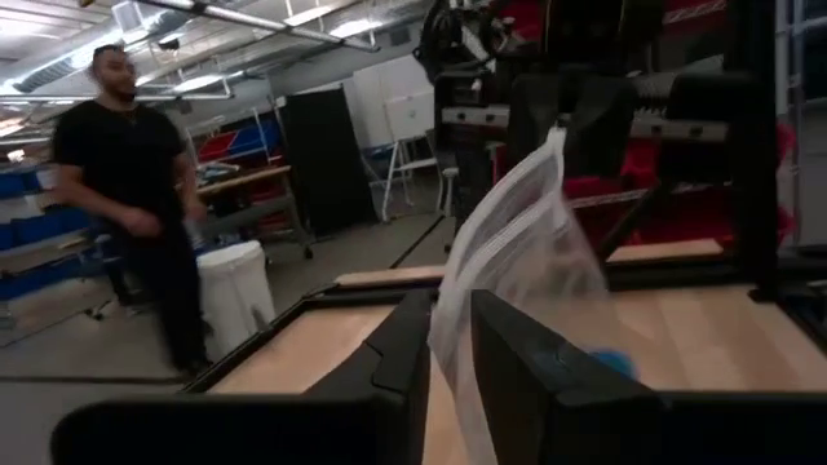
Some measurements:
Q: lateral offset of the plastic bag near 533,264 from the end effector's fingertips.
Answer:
3.2 cm right.
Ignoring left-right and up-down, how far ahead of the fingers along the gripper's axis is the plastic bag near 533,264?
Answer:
4.3 cm.
